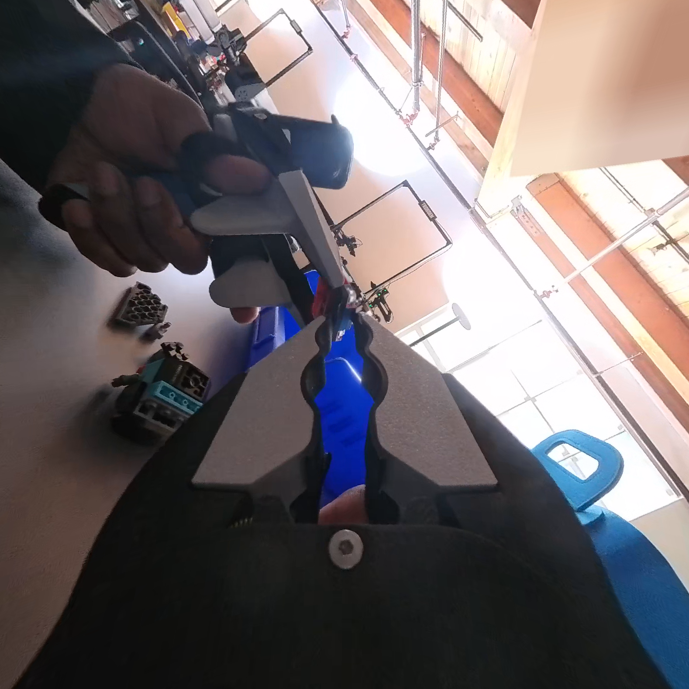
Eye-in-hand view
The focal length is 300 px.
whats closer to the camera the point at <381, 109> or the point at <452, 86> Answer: the point at <452, 86>
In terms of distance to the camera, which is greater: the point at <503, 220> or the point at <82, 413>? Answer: the point at <503, 220>
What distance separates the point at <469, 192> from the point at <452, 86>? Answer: roughly 3.9 feet
